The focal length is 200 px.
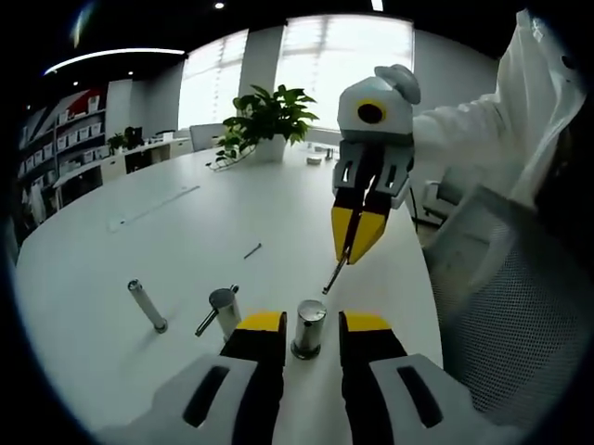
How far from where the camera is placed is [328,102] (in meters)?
2.112

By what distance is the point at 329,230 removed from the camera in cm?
35.1

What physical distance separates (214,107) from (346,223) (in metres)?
3.660

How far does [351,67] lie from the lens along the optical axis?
5.923 feet

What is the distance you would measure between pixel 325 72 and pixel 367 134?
8.408ft

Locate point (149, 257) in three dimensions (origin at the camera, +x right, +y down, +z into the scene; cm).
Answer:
(-24.4, 4.7, 22.2)

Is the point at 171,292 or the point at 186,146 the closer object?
the point at 171,292

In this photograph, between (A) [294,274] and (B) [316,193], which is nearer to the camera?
(A) [294,274]

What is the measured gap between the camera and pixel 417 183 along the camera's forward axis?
207.0cm

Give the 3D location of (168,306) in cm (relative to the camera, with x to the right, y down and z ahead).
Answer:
(-15.9, 9.0, 16.5)

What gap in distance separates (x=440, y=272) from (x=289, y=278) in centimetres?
24.5

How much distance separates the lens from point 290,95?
696mm

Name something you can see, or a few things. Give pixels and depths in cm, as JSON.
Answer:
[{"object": "fitted cotter pin", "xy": [205, 325], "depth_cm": 10.4}]

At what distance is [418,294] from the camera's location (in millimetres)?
225

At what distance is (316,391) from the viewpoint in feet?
0.389

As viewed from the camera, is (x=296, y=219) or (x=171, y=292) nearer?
(x=171, y=292)

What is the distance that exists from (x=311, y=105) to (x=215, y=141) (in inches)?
54.65

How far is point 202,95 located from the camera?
8.615ft
